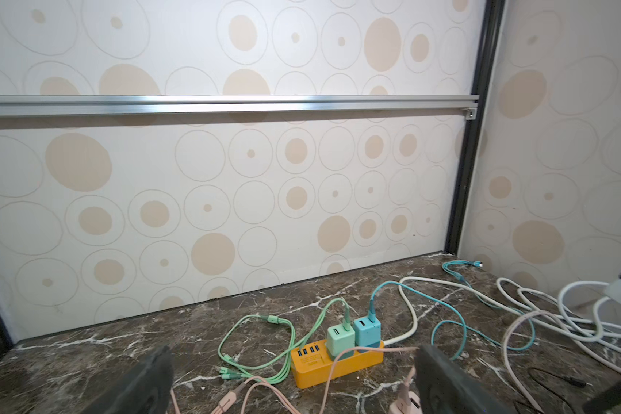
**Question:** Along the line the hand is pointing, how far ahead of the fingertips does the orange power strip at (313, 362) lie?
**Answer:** ~19.1cm.

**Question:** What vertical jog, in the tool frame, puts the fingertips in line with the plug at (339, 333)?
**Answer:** 23.3cm down.

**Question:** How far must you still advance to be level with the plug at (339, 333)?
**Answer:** ~20.5cm.

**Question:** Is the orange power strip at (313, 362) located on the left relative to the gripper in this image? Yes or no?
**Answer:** No.

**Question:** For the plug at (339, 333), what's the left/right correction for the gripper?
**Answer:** 7.5cm to the right.

